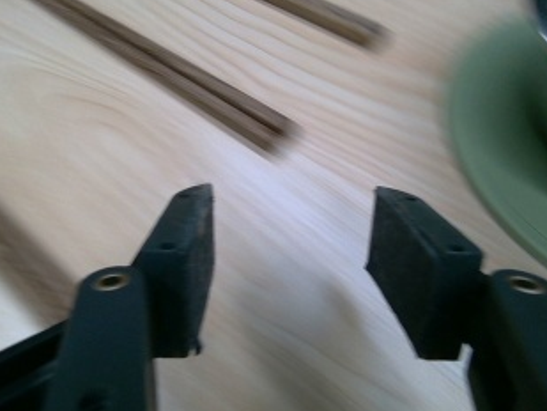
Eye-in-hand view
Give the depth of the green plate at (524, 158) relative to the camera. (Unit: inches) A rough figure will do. 6 in
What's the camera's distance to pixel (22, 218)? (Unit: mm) 133 mm
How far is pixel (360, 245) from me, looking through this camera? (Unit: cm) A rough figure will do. 13 cm
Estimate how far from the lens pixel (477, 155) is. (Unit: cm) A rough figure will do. 15 cm
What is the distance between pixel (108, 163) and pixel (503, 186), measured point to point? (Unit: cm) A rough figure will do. 15 cm
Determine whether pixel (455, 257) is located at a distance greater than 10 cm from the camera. No
